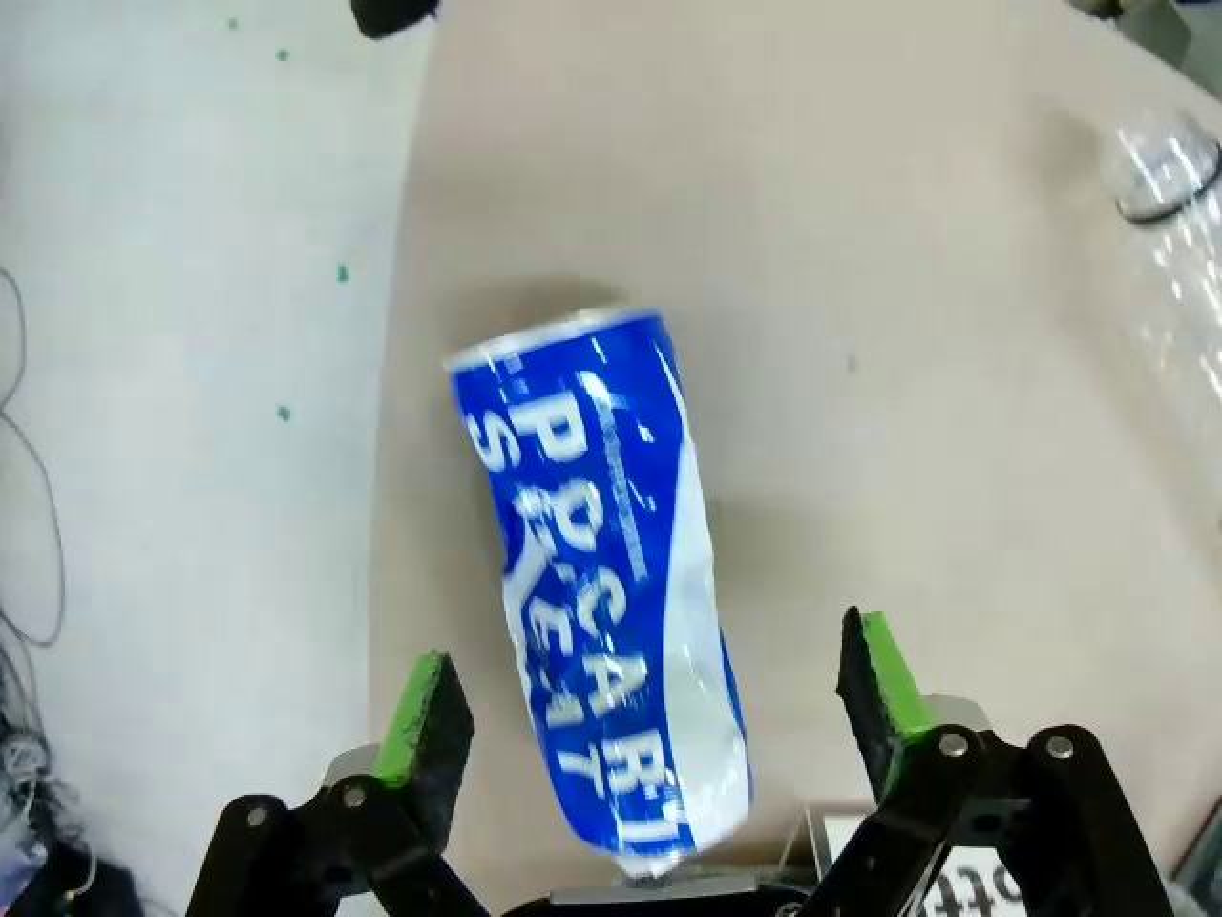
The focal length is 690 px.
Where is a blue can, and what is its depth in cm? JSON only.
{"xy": [575, 411], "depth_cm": 14.0}
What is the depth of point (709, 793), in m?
0.153
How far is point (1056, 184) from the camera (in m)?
0.180
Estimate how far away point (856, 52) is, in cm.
17.1
